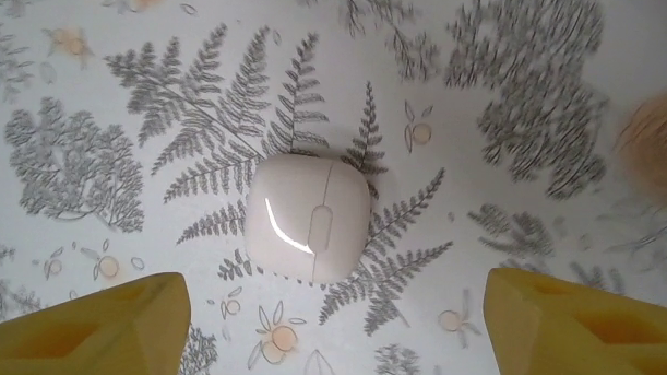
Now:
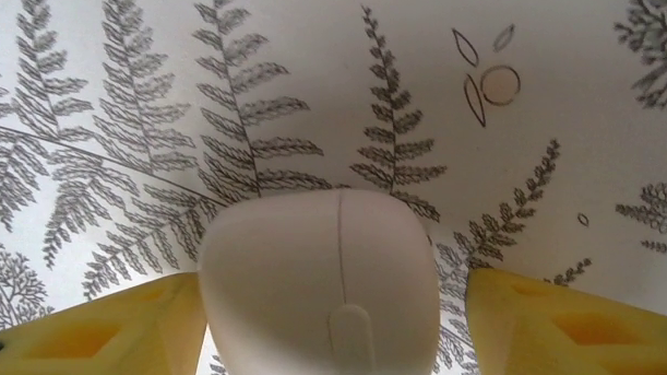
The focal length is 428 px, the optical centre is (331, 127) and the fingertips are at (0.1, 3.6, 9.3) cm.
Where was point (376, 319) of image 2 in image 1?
[335, 220]
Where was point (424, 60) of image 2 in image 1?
[389, 113]
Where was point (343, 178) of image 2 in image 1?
[335, 158]
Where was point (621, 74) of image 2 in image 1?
[477, 143]
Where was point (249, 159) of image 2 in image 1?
[290, 139]
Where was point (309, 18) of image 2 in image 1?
[342, 79]
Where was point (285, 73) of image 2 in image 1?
[322, 101]
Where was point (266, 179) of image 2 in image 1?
[295, 153]
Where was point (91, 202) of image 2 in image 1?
[195, 142]
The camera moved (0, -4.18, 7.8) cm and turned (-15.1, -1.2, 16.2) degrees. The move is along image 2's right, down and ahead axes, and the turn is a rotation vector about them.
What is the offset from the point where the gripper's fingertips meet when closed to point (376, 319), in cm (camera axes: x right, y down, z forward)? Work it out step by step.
Match in image 1: (335, 220)
Lens distortion: small
With the camera's turn undone = (335, 220) rotated by (15.1, 1.2, -16.2) degrees = (353, 101)
Disparity in y = 101 − 319 = -218 px
Pixels from centre = 101 − 127 = -26 px
Depth = (focal length × move down − pixels from centre × move ahead) ÷ disparity = (428 × (-4.18) − (-26) × 7.8) ÷ (-218) = (-1789.04 − (-202.8)) ÷ (-218) = -1586.24 ÷ (-218) = 7.3 cm
Right of the camera = (x − centre x) × depth ÷ focal length = (376 − 331) × 7.3 ÷ 428 = 0.8 cm
Down from the camera = (y − centre y) × depth ÷ focal length = (319 − 127) × 7.3 ÷ 428 = 3.3 cm
Offset = (right, down, depth) − fingertips = (0.8, 3.3, 7.3) − (0.1, 3.6, 9.3) = (0.7, -0.3, -2.0) cm
Would closing now pinch that exact spot? maybe
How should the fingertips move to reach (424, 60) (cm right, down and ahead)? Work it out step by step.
Match in image 1: (389, 113)
Lens distortion: small
With the camera's turn undone = (389, 113) rotated by (15.1, 1.2, -16.2) degrees = (378, -21)
Disparity in y = -21 − 60 = -81 px
Pixels from centre = -21 − 127 = -148 px
Depth = (focal length × move down − pixels from centre × move ahead) ÷ disparity = (428 × (-4.18) − (-148) × 7.8) ÷ (-81) = (-1789.04 − (-1154.4)) ÷ (-81) = -634.64 ÷ (-81) = 7.8 cm
Right of the camera = (x − centre x) × depth ÷ focal length = (424 − 331) × 7.8 ÷ 428 = 1.7 cm
Down from the camera = (y − centre y) × depth ÷ focal length = (60 − 127) × 7.8 ÷ 428 = -1.2 cm
Offset = (right, down, depth) − fingertips = (1.7, -1.2, 7.8) − (0.1, 3.6, 9.3) = (1.6, -4.8, -1.5) cm
Would closing now pinch that exact spot? no
